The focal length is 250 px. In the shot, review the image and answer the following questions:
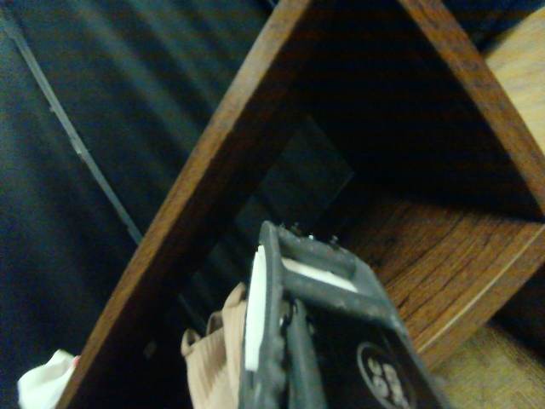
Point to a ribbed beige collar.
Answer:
(218, 354)

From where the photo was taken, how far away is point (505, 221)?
14.4cm
